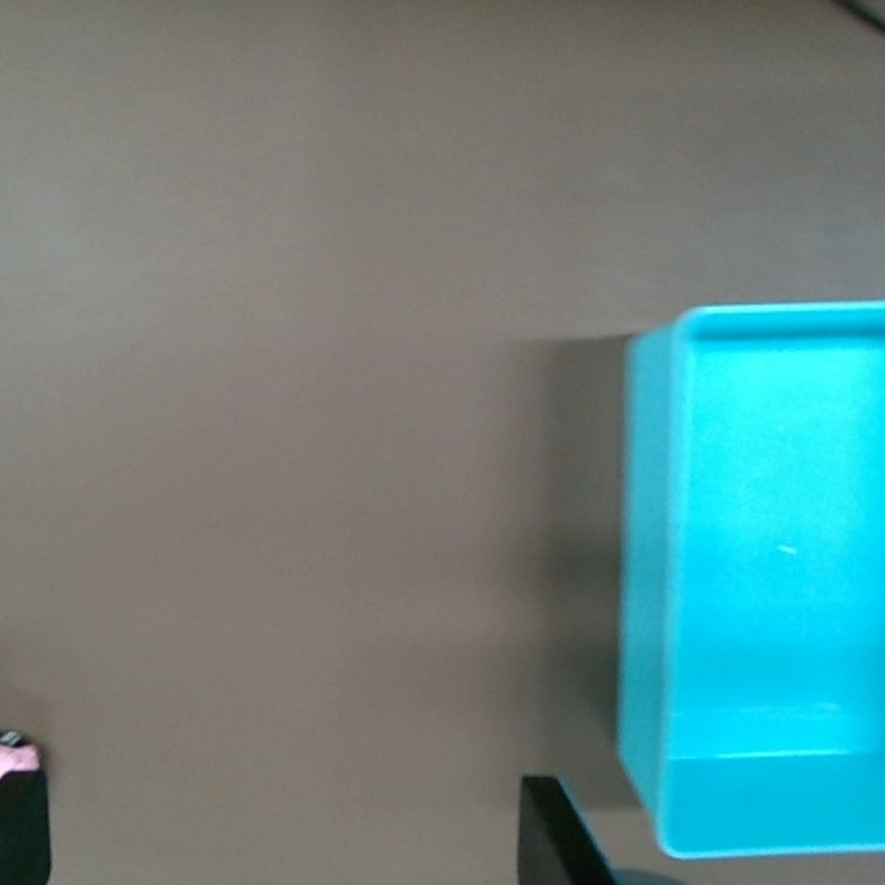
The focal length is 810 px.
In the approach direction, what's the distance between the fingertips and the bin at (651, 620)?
Around 32.3 centimetres
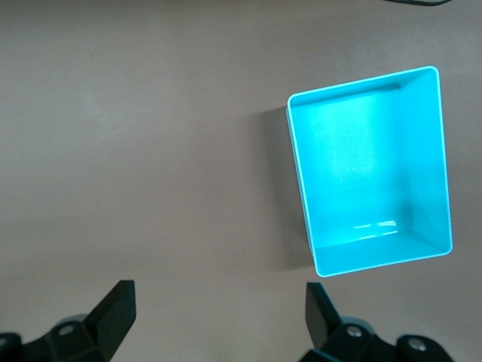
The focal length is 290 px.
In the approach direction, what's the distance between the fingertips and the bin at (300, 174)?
Around 33.3 centimetres
